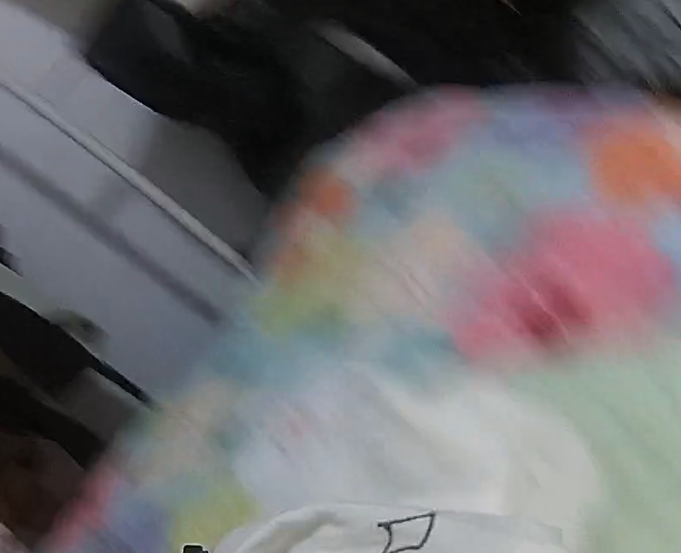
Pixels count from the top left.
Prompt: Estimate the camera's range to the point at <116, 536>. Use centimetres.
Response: 54.4 cm

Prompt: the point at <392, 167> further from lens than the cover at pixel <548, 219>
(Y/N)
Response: Y

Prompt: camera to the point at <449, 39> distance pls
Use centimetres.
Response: 97.3 cm

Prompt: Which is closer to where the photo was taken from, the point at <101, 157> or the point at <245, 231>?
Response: the point at <101, 157>

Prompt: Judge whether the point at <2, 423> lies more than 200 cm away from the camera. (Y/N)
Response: N

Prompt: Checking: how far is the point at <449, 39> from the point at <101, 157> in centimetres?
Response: 60.1 cm

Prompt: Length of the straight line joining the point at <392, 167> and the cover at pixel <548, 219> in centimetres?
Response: 33.0 cm

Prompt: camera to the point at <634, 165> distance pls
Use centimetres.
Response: 36.9 cm

